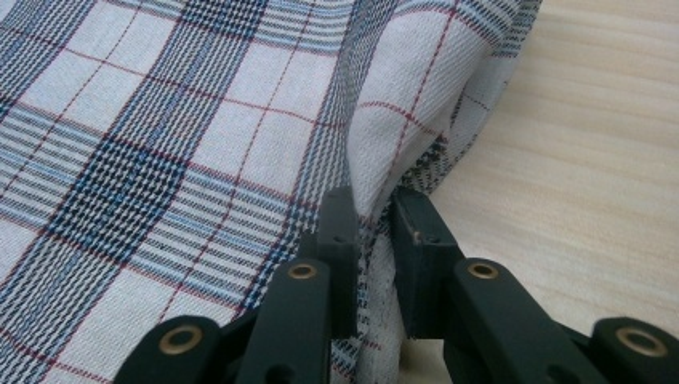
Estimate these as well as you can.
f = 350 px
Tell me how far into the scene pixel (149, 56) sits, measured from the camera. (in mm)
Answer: 145 millimeters
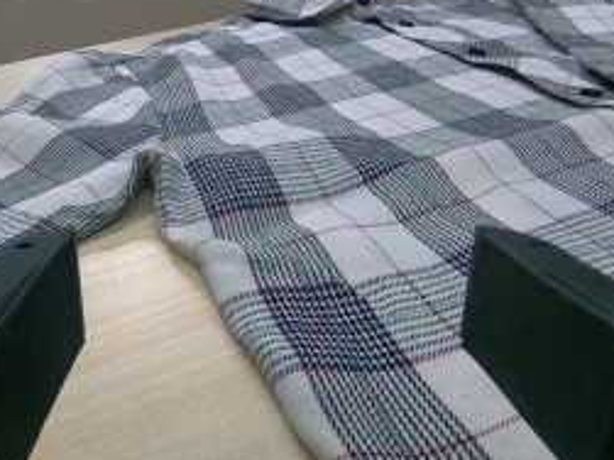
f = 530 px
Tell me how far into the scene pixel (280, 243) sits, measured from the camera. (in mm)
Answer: 205 millimeters
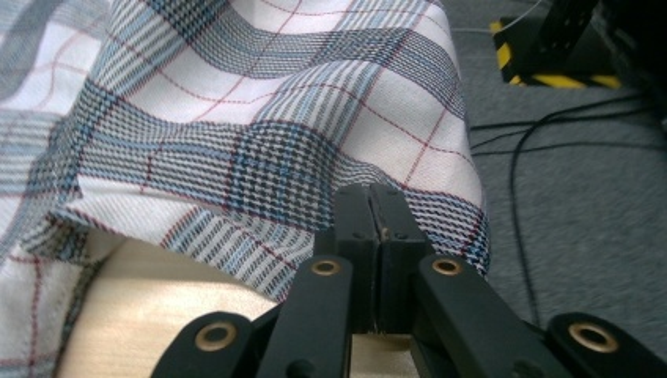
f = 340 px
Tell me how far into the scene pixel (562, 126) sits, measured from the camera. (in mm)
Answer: 968 millimeters
